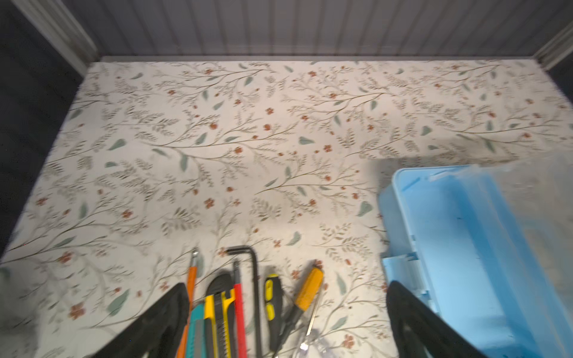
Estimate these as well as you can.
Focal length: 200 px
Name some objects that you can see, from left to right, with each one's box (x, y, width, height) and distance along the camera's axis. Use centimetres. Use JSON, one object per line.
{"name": "orange pencil", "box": [176, 247, 23, 111], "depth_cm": 28.5}
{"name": "teal plastic tool", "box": [185, 303, 22, 55], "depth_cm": 25.3}
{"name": "yellow black utility knife", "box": [204, 272, 33, 86], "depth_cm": 26.0}
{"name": "red pencil", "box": [233, 261, 14, 97], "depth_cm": 25.8}
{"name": "yellow black utility knife", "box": [264, 274, 19, 78], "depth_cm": 26.8}
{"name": "small black yellow screwdriver", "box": [273, 266, 51, 92], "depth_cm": 27.8}
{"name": "blue plastic box", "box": [379, 166, 194, 192], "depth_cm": 32.9}

